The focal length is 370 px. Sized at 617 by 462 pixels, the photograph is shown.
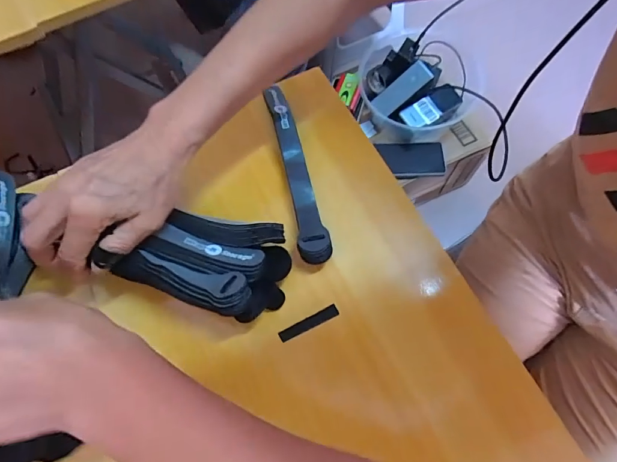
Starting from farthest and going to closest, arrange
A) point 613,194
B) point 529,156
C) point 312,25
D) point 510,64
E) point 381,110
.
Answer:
1. point 529,156
2. point 381,110
3. point 510,64
4. point 312,25
5. point 613,194

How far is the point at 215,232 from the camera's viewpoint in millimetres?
309

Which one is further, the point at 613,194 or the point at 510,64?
the point at 510,64

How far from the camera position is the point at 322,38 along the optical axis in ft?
1.01

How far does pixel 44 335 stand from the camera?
0.18 m

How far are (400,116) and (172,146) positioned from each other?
557 mm

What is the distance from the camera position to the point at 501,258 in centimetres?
44.4

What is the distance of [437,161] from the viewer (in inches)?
29.17

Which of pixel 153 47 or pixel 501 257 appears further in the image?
pixel 153 47

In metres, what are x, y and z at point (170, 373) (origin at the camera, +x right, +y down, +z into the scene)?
(-0.068, 0.071, 0.187)

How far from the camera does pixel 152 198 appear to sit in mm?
276

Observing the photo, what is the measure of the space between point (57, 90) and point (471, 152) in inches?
43.69

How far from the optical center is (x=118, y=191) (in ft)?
0.87

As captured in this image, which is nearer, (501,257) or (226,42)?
(226,42)

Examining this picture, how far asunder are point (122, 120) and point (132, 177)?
1098mm

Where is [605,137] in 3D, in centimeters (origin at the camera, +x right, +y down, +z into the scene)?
(18.9, -6.0, 23.2)

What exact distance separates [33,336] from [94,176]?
0.398ft

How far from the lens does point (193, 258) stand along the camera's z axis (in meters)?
0.30

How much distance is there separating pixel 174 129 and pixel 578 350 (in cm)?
51.0

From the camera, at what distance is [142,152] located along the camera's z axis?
277 mm

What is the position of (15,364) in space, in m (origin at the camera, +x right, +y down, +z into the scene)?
(-0.136, 0.062, 0.177)

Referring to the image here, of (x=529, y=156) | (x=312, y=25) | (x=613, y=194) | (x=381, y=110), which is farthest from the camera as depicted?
(x=529, y=156)

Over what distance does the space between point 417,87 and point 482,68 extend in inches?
4.66
